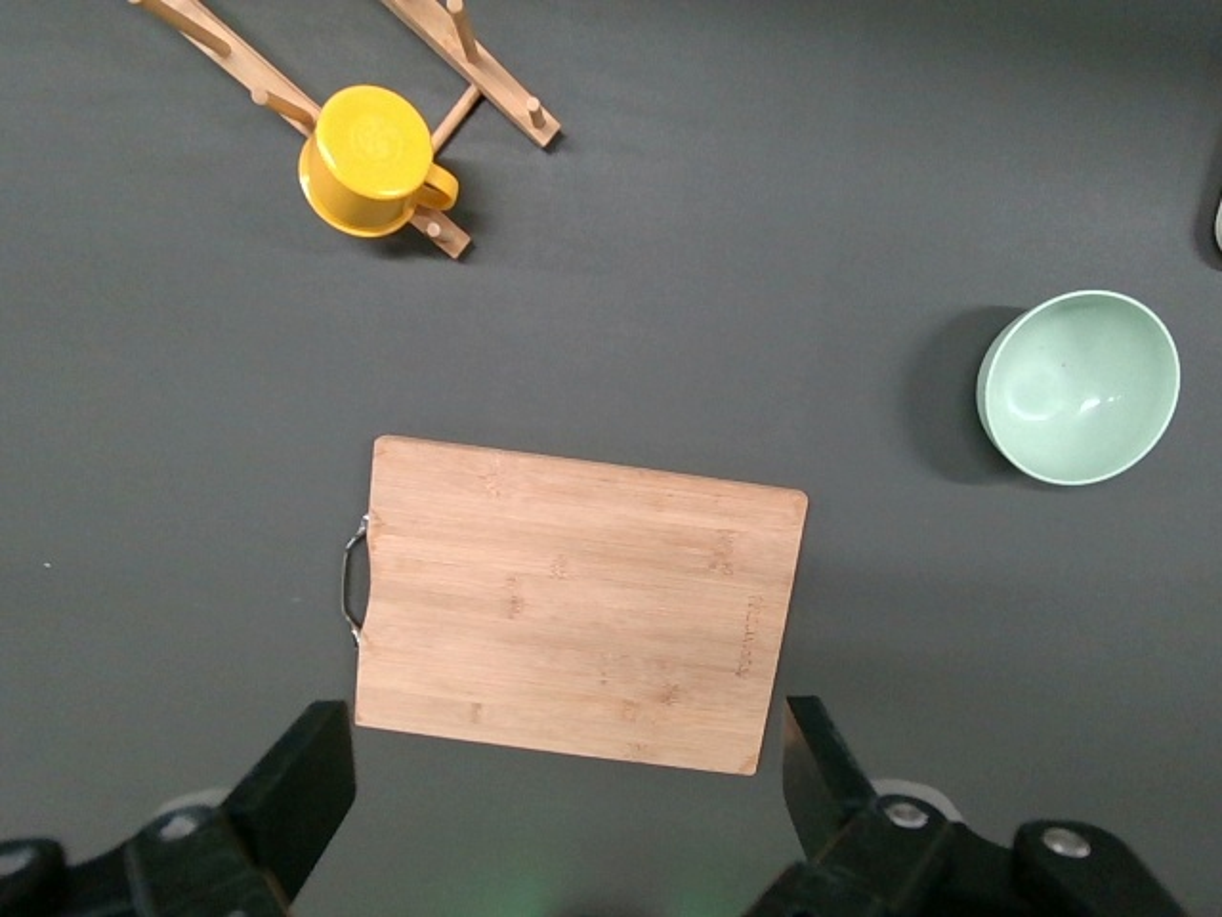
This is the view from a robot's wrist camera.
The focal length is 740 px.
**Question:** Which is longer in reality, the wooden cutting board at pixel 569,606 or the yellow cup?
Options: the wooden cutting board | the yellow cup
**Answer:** the wooden cutting board

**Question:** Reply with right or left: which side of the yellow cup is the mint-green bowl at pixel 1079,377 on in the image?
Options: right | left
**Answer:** right

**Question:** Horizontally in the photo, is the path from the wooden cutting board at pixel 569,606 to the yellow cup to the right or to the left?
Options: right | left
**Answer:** left

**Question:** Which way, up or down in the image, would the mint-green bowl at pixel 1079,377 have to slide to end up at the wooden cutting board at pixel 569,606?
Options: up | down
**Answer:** down

